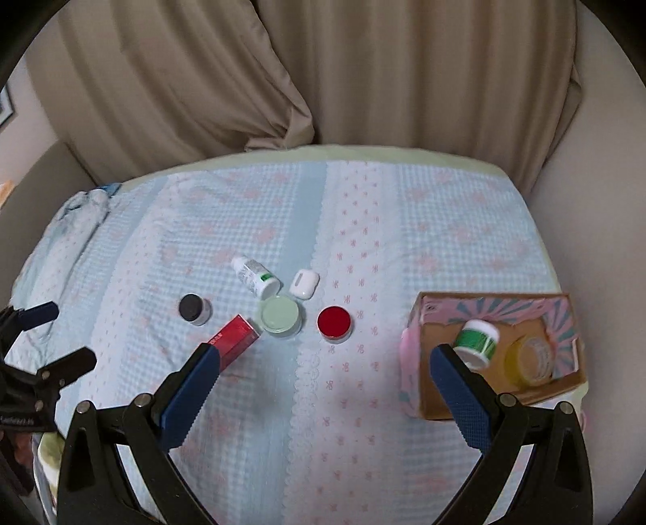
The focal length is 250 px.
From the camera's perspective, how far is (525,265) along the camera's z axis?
0.39m

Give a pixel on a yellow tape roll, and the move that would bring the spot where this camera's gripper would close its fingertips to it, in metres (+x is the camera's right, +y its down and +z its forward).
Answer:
(529,360), offset (0.351, 0.109, 0.167)

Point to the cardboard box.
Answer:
(436,398)

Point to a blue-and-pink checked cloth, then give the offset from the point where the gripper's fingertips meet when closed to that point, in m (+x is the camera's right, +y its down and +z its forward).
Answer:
(363, 226), offset (0.079, -0.134, 0.354)

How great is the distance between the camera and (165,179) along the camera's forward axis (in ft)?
2.29

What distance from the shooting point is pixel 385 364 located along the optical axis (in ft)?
1.14

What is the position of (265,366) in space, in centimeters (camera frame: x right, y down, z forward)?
(-9.1, 14.2, 36.6)

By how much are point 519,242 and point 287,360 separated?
530 millimetres

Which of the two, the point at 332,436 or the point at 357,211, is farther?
the point at 357,211

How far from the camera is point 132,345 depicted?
0.40m

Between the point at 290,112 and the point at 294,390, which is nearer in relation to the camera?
the point at 294,390

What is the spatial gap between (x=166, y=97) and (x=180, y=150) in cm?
22.5

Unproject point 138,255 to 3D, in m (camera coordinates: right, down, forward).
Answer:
(-0.494, -0.055, 0.527)

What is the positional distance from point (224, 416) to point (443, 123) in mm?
912

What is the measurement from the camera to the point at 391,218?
1.594 feet

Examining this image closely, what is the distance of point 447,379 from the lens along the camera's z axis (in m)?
0.09

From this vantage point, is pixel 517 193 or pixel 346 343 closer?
pixel 346 343

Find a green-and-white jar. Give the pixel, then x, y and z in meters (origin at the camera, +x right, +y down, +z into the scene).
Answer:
[477, 343], at (0.209, 0.092, 0.281)

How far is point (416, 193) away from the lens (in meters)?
0.52

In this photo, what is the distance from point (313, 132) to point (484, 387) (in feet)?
2.52

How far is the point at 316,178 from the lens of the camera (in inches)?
22.72
